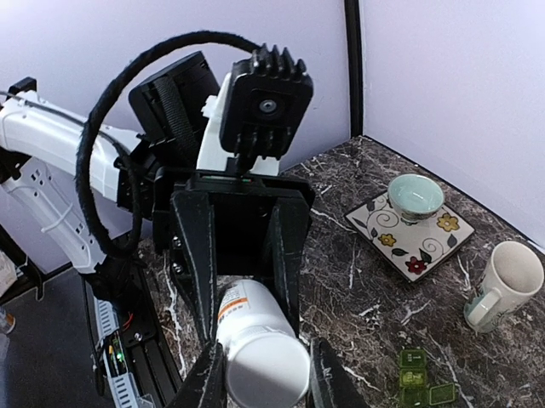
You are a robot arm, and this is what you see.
Between point (286, 340) and point (375, 195), the one lying at greater depth is point (375, 195).
Point (306, 252) and point (114, 321) sit about 40.0 centimetres from each other.
Point (235, 178) has a depth from the camera of 17.4 centimetres.
The image puts point (509, 235) at a depth of 47.2 centimetres.
The scene depth at point (306, 252) is 55.1 centimetres.
Looking at point (114, 321) and point (105, 176), what sits nearer the lens is point (105, 176).
The estimated distance from point (509, 235) to point (235, 178) is 62.5 centimetres.
